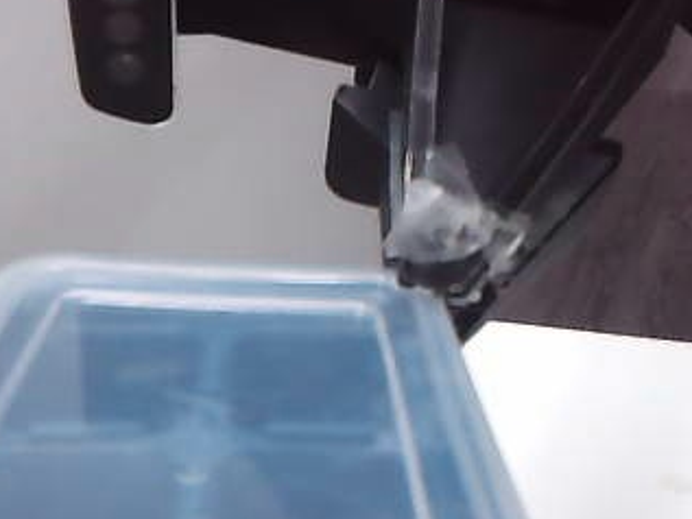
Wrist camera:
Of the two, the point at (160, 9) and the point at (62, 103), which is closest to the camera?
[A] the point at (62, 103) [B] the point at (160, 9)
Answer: B
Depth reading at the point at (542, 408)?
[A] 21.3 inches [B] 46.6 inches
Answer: A
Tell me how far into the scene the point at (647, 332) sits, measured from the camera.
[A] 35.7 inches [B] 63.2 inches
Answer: B
